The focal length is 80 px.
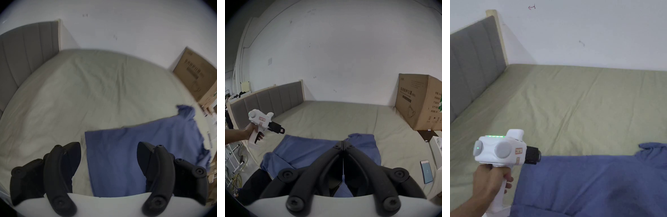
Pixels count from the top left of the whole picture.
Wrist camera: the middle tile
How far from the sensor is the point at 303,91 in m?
1.349

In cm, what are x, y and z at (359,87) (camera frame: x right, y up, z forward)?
(35.0, 29.1, 104.2)

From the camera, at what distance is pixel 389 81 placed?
0.858 metres

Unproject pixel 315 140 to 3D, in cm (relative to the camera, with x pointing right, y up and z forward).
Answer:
(-12.0, -20.7, 49.3)

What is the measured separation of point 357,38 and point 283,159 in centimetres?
141.9

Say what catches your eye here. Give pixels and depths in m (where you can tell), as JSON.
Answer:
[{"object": "shirt", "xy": [306, 149], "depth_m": 0.423}, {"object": "phone", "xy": [426, 172]}, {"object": "white box", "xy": [440, 151]}, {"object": "large cardboard box", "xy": [422, 102]}]

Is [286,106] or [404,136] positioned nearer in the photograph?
[404,136]

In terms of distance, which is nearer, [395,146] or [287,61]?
[395,146]

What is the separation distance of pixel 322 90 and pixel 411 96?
1198mm

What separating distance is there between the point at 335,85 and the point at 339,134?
2.602 feet

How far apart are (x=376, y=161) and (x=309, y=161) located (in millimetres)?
337

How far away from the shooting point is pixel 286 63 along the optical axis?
4.162ft

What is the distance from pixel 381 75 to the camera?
87.4 cm

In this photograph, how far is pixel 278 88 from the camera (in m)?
0.839

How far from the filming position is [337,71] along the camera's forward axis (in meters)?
1.052

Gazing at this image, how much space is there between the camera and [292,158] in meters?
0.356

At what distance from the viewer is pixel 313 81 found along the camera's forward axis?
1.230m

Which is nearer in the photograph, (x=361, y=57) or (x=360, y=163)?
(x=360, y=163)
